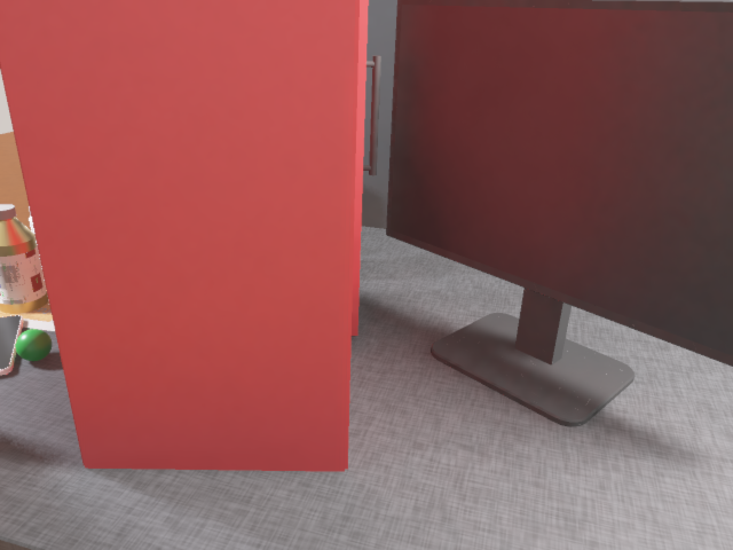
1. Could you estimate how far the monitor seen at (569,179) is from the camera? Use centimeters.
around 65.6 centimetres
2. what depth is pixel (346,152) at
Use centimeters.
around 45.0 centimetres
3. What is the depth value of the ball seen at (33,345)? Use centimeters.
around 71.9 centimetres
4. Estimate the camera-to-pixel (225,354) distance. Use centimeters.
around 52.1 centimetres
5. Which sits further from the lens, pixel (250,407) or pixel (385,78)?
pixel (385,78)
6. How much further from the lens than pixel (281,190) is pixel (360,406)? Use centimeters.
around 21.6 centimetres
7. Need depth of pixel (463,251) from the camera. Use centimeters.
around 79.4 centimetres
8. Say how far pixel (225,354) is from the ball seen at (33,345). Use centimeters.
around 34.4 centimetres
